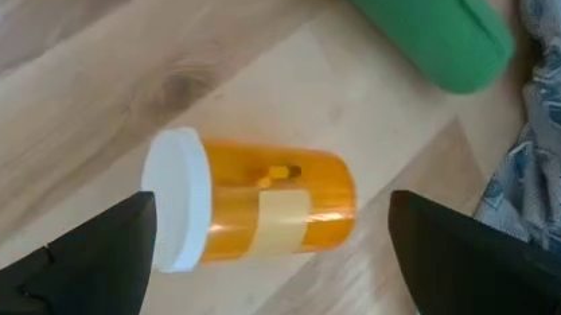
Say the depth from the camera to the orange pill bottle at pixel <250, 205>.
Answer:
About 13.6 cm.
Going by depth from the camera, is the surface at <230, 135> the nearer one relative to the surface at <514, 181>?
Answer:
yep
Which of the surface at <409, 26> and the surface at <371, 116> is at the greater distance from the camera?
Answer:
The surface at <371, 116>, by depth.
